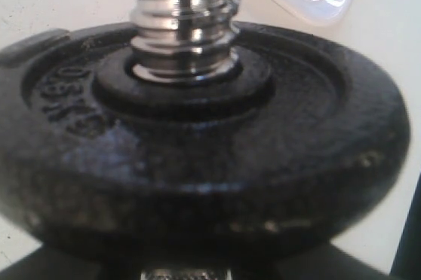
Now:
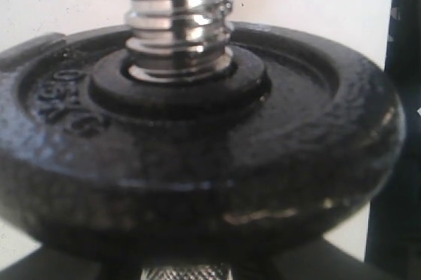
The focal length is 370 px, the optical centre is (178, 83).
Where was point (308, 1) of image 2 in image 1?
[375, 47]
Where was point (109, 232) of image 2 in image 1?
on the gripper
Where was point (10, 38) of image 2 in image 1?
[93, 20]
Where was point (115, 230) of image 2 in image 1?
on the gripper
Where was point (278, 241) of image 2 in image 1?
on the gripper
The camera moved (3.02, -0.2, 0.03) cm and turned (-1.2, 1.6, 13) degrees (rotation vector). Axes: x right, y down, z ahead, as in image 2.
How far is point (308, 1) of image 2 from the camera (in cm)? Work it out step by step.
Same point in image 1: (375, 47)
Lens distortion: small
Without the rotation = (375, 47) rotated by (1.2, -1.6, -13) degrees = (349, -2)
Parallax in x = 349 − 308 = 41 px
Pixels from centre = 349 − 178 = 171 px
Depth = (focal length × move right − pixels from centre × move ahead) / parallax = (370 × 3.02 − 171 × 0.03) / 41 = (1117.4 − 5.13) / 41 = 1112.27 / 41 = 27.1 cm
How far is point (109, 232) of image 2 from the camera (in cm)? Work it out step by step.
Same point in image 1: it moves with the camera, so can't triangulate
Estimated depth ≈ 6.2 cm
